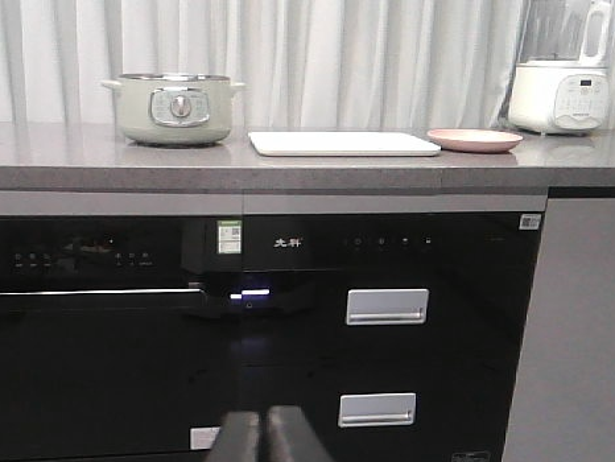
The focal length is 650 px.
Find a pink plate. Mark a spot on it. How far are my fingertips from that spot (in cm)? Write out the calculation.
Where the fingertips would meet: at (258, 452), depth ≈ 12.0 cm
Pink plate: at (488, 141), depth ≈ 133.6 cm
Ahead = object depth - fingertip depth = 133.6 - 12.0 = 121.6 cm
Right of the fingertips ≈ 47.2 cm
Down from the fingertips ≈ -33.3 cm
Straight-line distance = sqrt(ahead^2 + right^2 + down^2) = sqrt(121.6^2 + 47.2^2 + (-33.3)^2) = 134.6 cm
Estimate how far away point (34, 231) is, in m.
1.167
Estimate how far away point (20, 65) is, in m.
1.678
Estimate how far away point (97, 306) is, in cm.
122.0
